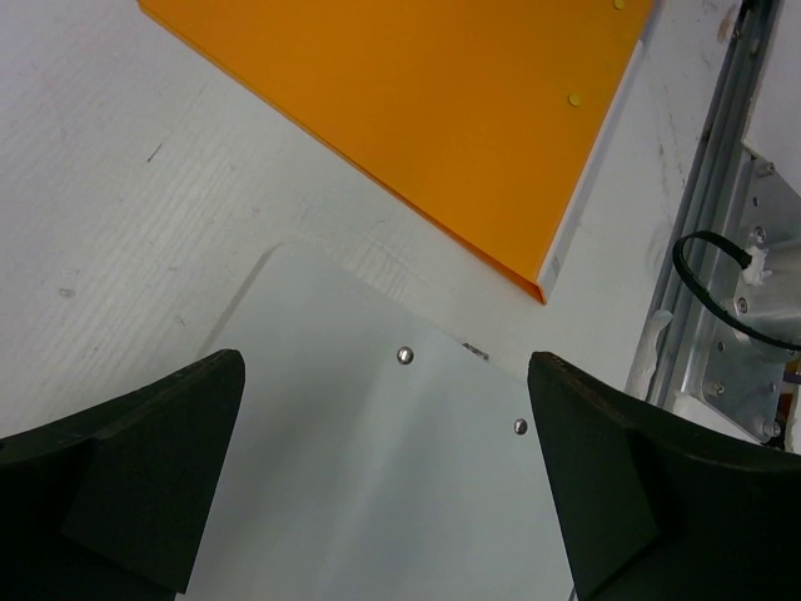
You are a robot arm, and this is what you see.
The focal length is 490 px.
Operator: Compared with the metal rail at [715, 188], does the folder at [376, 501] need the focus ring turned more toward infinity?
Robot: no
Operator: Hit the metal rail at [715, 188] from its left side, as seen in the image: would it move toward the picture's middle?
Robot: no
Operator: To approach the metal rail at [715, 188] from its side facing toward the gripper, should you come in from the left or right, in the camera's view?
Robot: left
